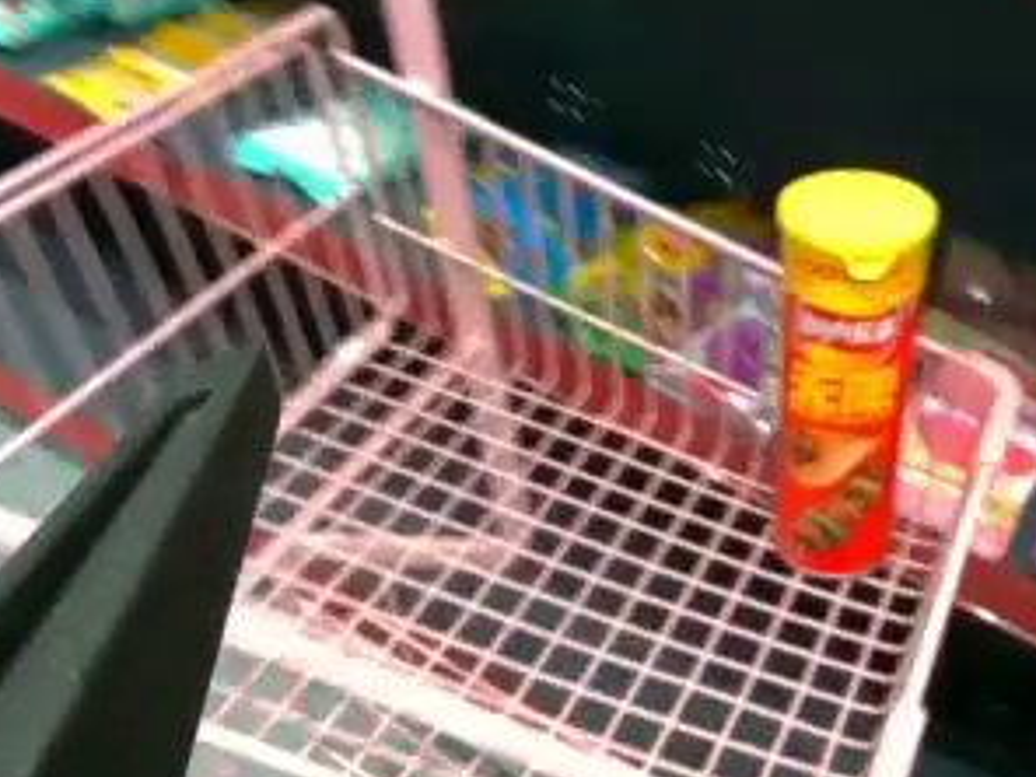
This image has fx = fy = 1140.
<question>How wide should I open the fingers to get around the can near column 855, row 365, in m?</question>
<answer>0.062</answer>
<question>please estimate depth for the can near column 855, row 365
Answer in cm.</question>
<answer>52.8</answer>
